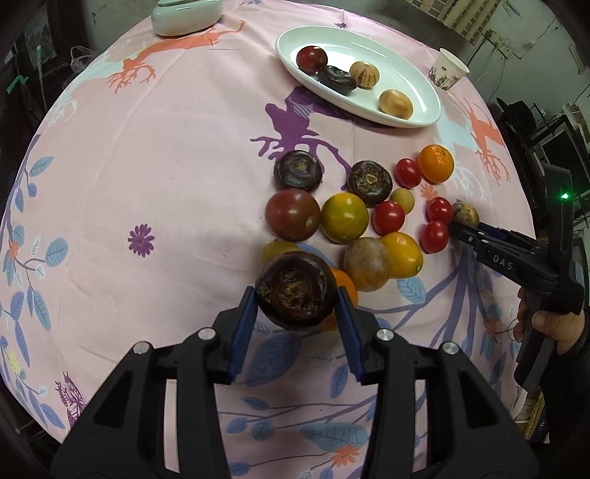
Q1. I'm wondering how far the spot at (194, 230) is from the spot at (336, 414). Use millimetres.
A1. Approx. 190 mm.

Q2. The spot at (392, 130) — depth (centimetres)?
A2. Approx. 24.5 cm.

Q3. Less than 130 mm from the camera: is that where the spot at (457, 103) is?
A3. No.

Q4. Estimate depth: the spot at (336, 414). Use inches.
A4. Approx. 5.5 in.

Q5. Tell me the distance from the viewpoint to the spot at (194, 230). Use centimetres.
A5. Approx. 16.8 cm.

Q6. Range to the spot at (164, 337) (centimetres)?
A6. Approx. 13.8 cm.

